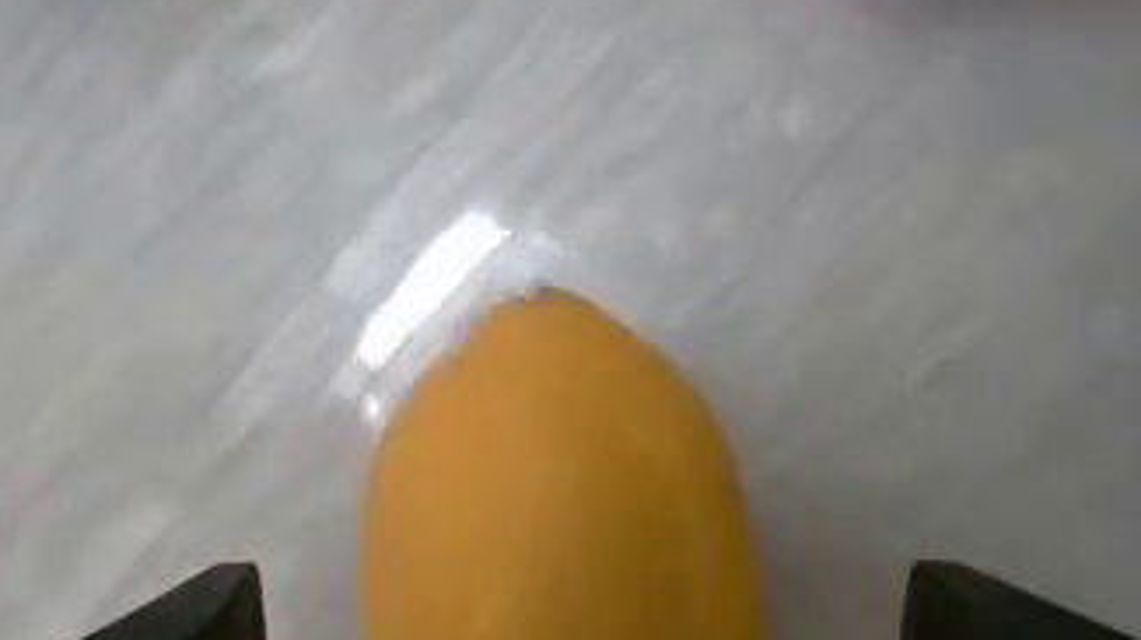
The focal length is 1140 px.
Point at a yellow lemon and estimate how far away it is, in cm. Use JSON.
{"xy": [558, 554], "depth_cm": 12.5}
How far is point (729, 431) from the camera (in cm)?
17.9
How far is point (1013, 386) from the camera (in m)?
0.17
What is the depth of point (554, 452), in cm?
12.9
